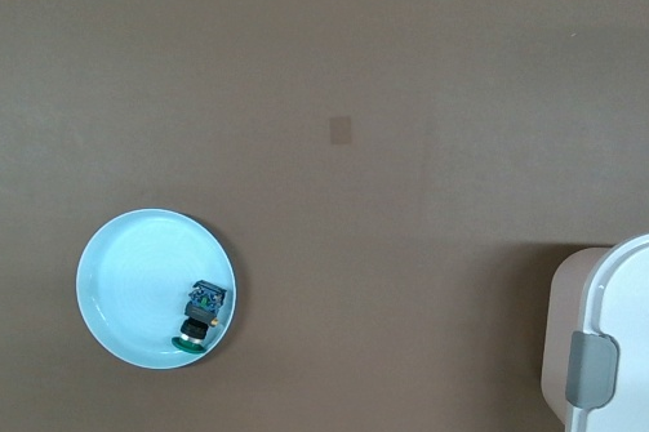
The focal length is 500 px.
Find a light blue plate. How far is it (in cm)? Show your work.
Pixel: (142, 262)
Edge pixels: (76, 288), (235, 288)
Size in the image = 235 - 76 = 159 px
Actual size: about 18.3 cm
Depth = focal length * actual size / size in the image = 500 * 18.3 / 159 = 57.5 cm
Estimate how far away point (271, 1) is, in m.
0.537
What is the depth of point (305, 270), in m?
0.574
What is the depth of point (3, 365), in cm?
60.9
